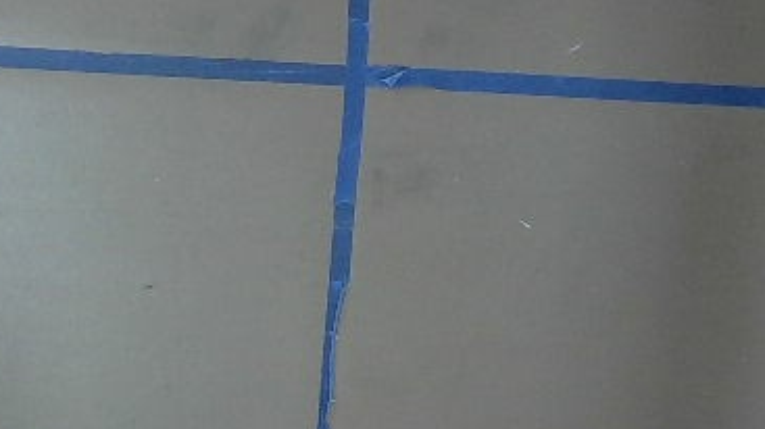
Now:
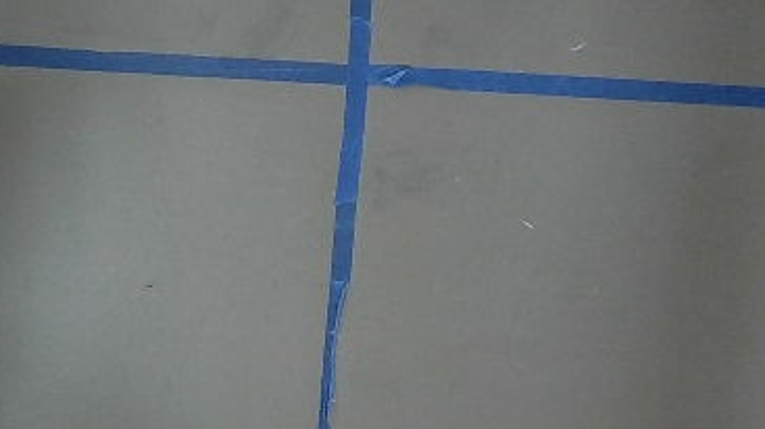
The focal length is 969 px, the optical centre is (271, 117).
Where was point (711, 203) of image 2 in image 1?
[709, 202]
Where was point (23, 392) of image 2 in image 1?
[23, 393]
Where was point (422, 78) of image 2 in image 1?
[419, 79]
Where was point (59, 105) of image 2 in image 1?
[58, 106]
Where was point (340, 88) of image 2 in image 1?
[339, 89]
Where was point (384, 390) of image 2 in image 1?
[383, 390]
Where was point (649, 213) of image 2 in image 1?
[647, 213]
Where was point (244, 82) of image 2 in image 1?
[243, 83]
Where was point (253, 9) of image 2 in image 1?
[251, 10]
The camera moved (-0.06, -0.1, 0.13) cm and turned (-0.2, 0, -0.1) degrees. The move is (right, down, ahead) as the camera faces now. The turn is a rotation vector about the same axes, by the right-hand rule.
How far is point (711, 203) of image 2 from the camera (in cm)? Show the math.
Match in image 1: (709, 202)
Lens distortion: small
Corrected for the turn = (709, 202) rotated by (0.2, 0, 0.1) degrees = (709, 199)
Shift in y = 199 - 203 = -4 px, too small to triangulate
Depth by eye ≈ 46.6 cm
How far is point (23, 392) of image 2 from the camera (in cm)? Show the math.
Match in image 1: (23, 393)
Lens distortion: small
Corrected for the turn = (23, 393) rotated by (0.2, 0, 0.1) degrees = (23, 389)
Shift in y = 389 - 392 = -3 px, too small to triangulate
Depth by eye ≈ 47.8 cm
